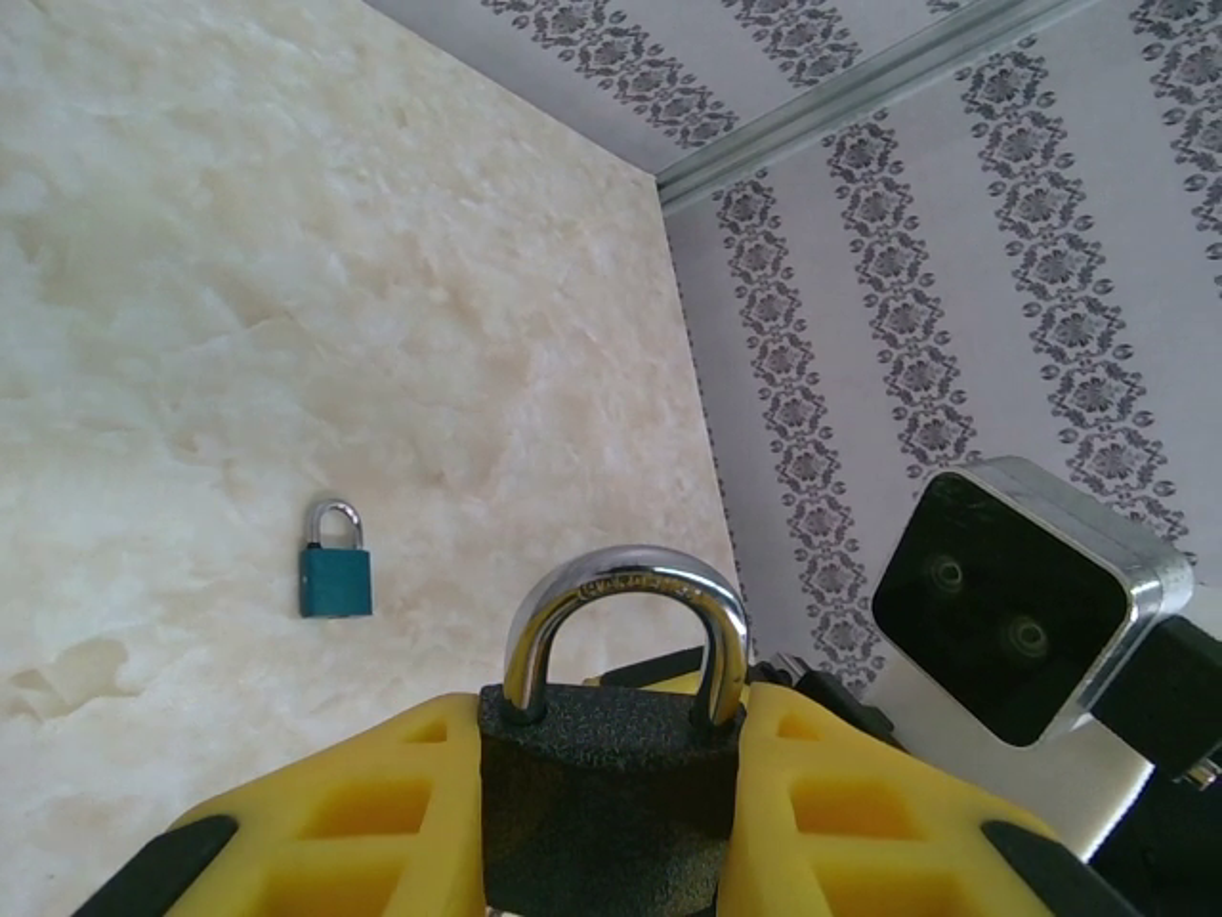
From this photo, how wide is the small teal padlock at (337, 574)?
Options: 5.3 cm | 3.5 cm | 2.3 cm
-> 3.5 cm
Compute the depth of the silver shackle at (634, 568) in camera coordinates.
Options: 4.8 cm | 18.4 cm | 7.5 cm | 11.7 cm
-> 7.5 cm
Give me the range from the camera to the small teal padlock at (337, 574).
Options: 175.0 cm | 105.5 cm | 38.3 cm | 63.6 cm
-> 38.3 cm
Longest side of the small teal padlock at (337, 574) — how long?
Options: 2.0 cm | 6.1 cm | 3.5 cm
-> 6.1 cm
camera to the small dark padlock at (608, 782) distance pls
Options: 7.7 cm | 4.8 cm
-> 7.7 cm
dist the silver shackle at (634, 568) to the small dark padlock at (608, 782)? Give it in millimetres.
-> 23 mm
